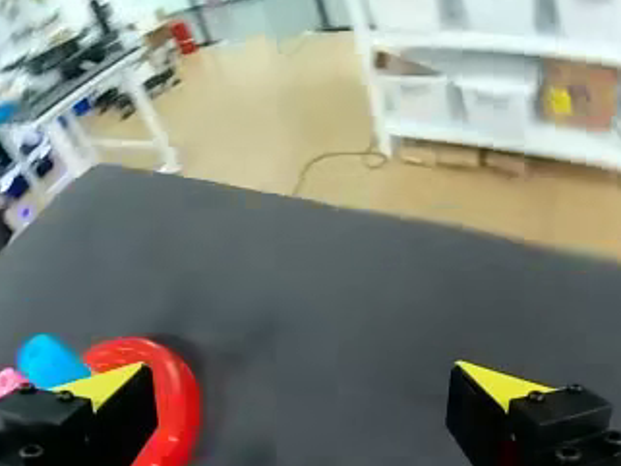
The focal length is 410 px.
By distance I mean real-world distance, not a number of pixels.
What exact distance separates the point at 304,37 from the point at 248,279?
3.399 meters

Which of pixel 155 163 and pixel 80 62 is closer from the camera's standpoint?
pixel 80 62

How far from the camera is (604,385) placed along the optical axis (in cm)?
24.2

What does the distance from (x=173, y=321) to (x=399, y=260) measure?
246 mm

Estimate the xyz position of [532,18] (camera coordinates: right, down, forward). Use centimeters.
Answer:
(69.9, -67.6, 102.0)

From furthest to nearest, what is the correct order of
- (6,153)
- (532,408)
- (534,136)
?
1. (6,153)
2. (534,136)
3. (532,408)

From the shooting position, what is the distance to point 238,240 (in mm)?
483

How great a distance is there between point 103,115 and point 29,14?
150.8cm

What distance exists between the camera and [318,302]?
1.268ft

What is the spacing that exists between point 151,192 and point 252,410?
0.434 m

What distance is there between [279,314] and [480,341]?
0.188m

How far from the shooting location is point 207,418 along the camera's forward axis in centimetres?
32.3

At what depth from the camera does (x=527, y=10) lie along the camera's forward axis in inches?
39.84

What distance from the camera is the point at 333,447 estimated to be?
0.281 metres

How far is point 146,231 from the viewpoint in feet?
1.831

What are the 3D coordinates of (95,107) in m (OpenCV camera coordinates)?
(-2.117, -1.231, 3.502)

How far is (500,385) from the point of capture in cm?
8.8

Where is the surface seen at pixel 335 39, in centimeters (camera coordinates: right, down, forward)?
(20.1, -156.9, 305.7)

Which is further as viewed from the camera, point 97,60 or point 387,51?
point 97,60

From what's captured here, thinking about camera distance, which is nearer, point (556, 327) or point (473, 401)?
point (473, 401)

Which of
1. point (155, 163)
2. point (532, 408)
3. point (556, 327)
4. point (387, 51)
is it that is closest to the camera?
point (532, 408)

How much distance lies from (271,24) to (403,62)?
8.853 ft

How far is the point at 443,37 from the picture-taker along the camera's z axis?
1.201 metres
